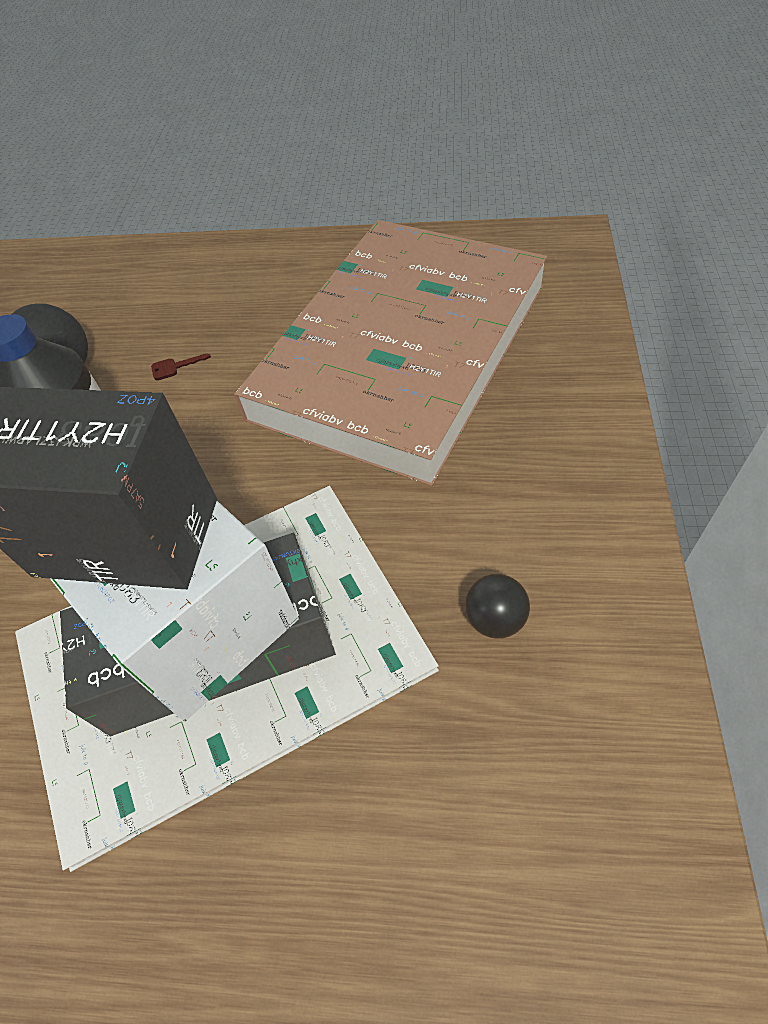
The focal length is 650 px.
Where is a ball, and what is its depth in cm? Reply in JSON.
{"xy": [497, 606], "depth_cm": 38.5}
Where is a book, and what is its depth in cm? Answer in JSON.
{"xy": [396, 348], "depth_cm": 52.5}
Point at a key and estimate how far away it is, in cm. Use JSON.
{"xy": [171, 366], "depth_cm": 57.8}
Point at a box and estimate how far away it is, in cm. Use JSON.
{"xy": [100, 487], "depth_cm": 22.6}
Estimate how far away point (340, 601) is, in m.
0.428
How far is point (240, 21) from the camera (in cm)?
330.3
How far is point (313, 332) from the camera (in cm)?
54.4
